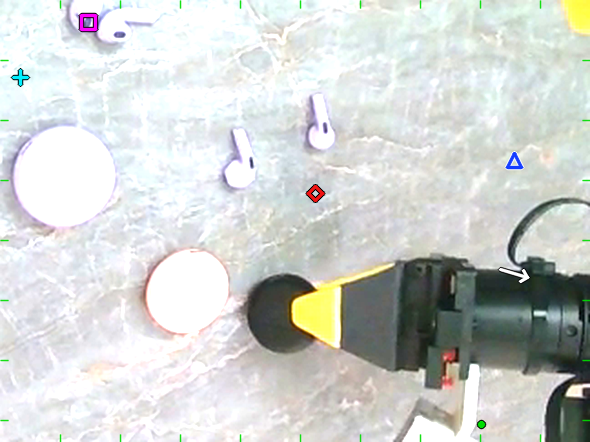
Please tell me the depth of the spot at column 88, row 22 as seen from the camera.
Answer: 33.0 centimetres.
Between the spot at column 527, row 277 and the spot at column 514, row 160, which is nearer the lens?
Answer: The spot at column 527, row 277.
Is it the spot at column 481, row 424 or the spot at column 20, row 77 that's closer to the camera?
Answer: The spot at column 20, row 77.
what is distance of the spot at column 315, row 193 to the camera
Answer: 45.4 centimetres.
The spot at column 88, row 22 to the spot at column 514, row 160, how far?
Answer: 34.5 centimetres.
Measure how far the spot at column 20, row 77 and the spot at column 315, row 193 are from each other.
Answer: 19.7 centimetres.
